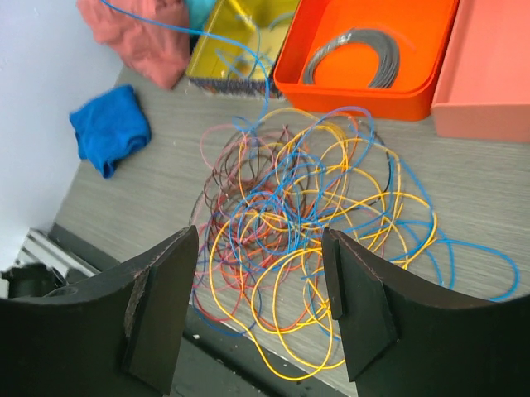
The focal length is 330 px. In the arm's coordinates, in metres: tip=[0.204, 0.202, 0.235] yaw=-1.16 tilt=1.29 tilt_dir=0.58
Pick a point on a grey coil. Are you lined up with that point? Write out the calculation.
Grey coil: pixel (383, 45)
Spot straight below the gripper: (374, 283)
Gap right in the picture ≈ 0.047 m
Gap up in the picture ≈ 0.280 m
Picture right, in the arm's axes = (cos(yaw), sin(yaw)) = (cos(-1.16), sin(-1.16)) = (0.399, -0.917)
Picture up, in the arm's axes = (-sin(yaw), cos(yaw)) = (0.917, 0.399)
Move = gap right * picture right + gap up * picture up = 0.047 * (0.399, -0.917) + 0.280 * (0.917, 0.399) = (0.276, 0.069) m
Goal = tip + move = (0.204, 0.202) + (0.276, 0.069) = (0.480, 0.271) m
Distance to move = sqrt(0.276^2 + 0.069^2) = 0.284 m
Lined up (within 0.02 m)? 0.284 >= 0.02, so no
